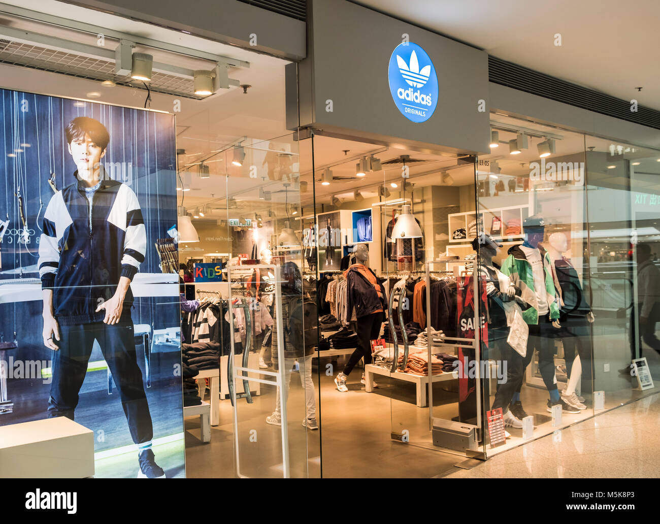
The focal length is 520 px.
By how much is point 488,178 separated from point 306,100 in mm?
2139

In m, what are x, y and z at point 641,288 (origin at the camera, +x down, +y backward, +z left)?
(0.32, -6.27, -3.78)

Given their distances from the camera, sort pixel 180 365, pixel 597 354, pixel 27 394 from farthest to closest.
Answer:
1. pixel 597 354
2. pixel 180 365
3. pixel 27 394

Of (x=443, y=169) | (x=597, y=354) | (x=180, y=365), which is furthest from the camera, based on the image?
(x=597, y=354)

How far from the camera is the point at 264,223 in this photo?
3.36 metres

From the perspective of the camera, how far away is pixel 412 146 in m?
4.14

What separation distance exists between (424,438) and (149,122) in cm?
350

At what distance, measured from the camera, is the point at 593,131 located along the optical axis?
5754 millimetres

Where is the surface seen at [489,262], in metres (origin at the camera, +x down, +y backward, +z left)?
(0.01, -4.66, -1.44)

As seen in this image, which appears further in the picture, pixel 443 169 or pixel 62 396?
pixel 443 169

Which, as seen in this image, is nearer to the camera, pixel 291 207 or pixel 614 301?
pixel 291 207

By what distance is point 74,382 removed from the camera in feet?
8.48

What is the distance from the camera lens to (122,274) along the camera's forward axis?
2764 mm

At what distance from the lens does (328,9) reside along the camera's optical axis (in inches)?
132

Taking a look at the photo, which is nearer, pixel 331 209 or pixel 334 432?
pixel 334 432

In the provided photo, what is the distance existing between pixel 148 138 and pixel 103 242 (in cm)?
62

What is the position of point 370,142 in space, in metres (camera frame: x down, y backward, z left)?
(-0.91, -3.96, -0.31)

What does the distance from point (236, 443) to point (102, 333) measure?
1107mm

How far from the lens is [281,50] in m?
3.18

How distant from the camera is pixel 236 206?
10.6 feet

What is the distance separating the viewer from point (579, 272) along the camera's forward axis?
18.4ft

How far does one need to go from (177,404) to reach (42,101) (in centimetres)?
173

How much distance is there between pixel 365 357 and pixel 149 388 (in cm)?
398
